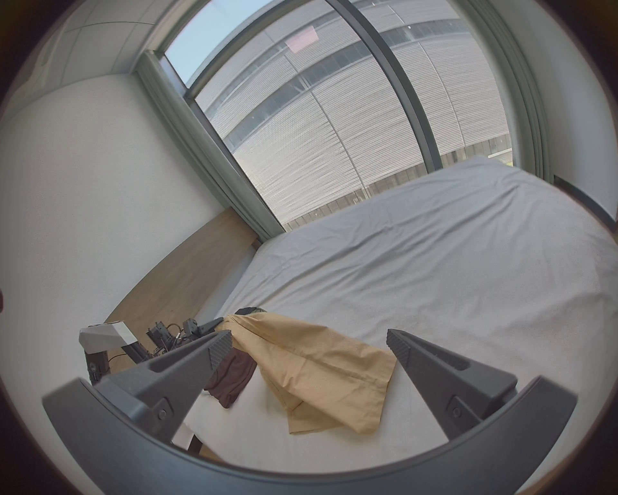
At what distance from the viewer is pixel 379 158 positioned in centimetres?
110.4

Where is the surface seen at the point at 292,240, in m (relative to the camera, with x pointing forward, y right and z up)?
(1.268, -0.126, 0.051)

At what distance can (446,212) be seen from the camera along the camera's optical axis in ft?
1.85

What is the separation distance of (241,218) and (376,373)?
5.080ft

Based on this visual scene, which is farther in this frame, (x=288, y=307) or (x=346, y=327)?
(x=288, y=307)

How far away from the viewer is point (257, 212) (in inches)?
56.05

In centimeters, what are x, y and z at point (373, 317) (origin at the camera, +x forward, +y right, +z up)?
(43.5, 18.5, -19.8)

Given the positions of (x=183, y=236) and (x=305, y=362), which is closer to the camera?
(x=305, y=362)

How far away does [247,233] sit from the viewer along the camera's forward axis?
1.51 meters

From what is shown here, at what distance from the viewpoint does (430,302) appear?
362mm

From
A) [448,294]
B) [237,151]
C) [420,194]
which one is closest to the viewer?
[448,294]

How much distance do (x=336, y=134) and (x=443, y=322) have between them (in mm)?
1266

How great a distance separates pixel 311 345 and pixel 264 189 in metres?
1.39

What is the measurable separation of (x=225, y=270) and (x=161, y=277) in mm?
475

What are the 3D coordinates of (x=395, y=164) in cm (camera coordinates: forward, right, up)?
(109.6, 65.3, 62.4)

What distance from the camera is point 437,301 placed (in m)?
0.35

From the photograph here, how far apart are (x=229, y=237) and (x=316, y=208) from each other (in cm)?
79.7

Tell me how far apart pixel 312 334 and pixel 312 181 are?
47.28 inches

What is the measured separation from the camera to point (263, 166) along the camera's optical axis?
1338 millimetres

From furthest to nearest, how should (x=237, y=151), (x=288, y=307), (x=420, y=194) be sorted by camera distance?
1. (x=237, y=151)
2. (x=420, y=194)
3. (x=288, y=307)

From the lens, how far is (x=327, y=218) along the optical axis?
1.26 meters

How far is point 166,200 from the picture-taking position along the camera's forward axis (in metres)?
1.01
